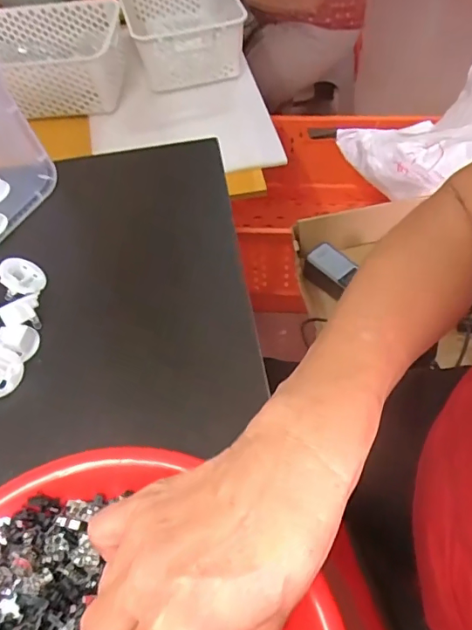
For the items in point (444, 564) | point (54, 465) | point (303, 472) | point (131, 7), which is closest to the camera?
point (303, 472)

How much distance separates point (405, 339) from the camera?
10.22 inches

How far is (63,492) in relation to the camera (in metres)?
0.282

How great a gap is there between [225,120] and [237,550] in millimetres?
835

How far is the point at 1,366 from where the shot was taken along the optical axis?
13.13 inches

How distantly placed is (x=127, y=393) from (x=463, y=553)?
37.7 cm

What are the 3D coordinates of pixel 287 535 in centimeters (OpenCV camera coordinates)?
(2.0, 8.7, 19.4)

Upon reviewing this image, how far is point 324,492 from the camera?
0.202 m

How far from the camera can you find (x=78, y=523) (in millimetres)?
276

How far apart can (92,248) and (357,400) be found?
0.367 metres

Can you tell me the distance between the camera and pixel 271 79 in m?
1.410

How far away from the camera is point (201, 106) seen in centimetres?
90.9

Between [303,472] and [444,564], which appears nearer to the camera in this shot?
[303,472]

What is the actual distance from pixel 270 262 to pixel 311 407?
0.897 m

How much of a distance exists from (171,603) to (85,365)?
1.328 ft

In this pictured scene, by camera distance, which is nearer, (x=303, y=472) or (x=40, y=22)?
(x=303, y=472)

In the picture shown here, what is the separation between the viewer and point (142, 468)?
0.932 ft

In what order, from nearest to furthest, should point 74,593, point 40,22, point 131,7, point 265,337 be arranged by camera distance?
1. point 74,593
2. point 40,22
3. point 131,7
4. point 265,337

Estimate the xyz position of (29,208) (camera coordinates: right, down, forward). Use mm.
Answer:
(-180, -93, 432)

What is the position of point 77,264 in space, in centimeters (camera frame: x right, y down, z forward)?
(-16.6, -5.2, 51.9)

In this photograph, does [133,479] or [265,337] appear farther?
[265,337]

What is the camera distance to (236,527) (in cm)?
19.3

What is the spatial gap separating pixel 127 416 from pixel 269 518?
40.5 centimetres
